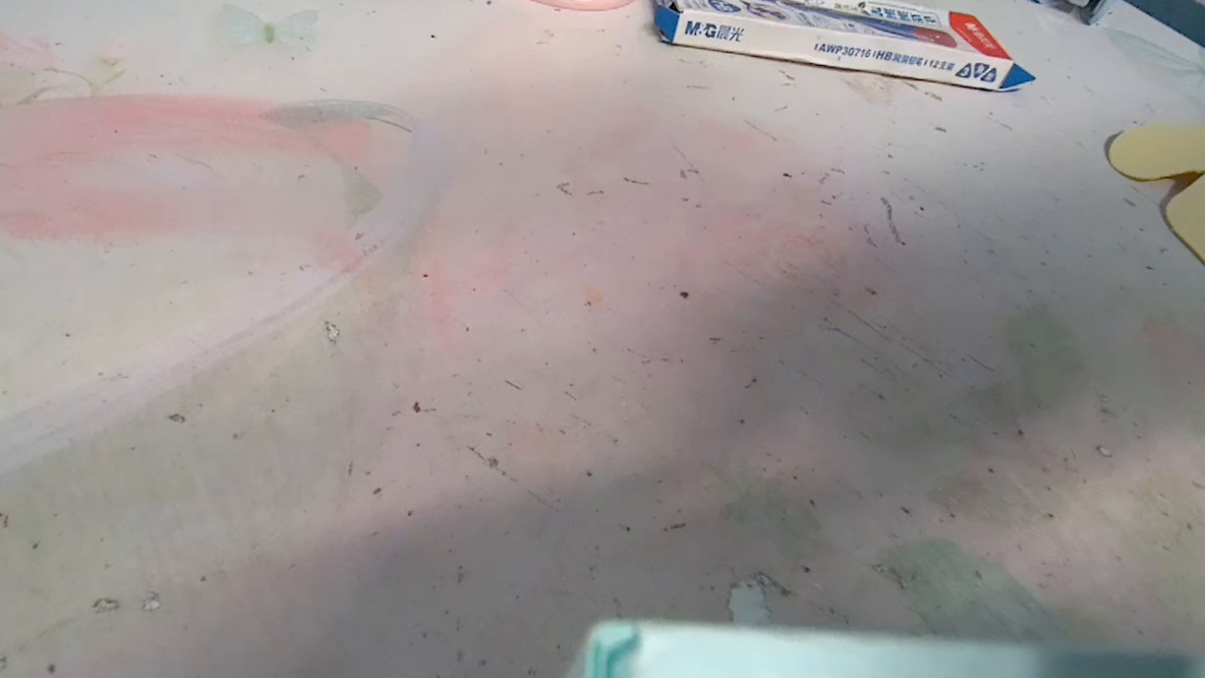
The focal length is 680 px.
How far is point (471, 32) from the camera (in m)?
0.321
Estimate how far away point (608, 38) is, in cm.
33.8
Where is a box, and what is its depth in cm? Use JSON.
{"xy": [744, 15], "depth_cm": 34.0}
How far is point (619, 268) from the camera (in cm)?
24.2
